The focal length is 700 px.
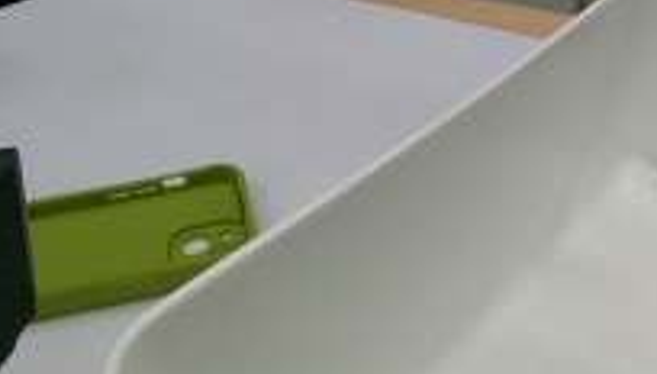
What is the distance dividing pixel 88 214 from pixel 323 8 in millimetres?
295

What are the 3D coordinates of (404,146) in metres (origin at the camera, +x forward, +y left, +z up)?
(0.190, -0.020, 0.011)

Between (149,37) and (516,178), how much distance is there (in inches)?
15.00

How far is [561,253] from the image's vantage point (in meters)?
0.29

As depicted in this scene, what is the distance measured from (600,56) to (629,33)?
1.00 inches

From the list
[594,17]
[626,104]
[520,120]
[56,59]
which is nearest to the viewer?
[520,120]

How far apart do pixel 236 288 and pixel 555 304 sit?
149 mm

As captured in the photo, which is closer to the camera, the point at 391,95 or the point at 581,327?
the point at 581,327

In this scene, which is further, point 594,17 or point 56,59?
point 56,59

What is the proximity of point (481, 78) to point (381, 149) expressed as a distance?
10.0 cm

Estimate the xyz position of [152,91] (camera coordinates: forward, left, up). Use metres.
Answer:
(0.460, 0.117, 0.064)

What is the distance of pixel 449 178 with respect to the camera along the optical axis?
0.21 m

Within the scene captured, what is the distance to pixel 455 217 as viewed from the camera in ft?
0.73

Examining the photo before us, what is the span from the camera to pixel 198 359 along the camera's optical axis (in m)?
0.16

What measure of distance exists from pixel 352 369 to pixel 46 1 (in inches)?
22.91

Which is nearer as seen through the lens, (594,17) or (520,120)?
(520,120)

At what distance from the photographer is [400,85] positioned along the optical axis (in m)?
0.43

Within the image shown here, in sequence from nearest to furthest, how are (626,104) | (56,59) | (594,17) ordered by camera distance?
(594,17)
(626,104)
(56,59)

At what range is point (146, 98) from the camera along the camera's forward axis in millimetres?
452

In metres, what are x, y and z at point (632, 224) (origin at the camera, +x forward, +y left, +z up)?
(0.299, -0.127, -0.015)

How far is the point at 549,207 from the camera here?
0.28 metres

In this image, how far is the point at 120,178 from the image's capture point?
37.1cm

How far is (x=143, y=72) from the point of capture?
19.26 inches
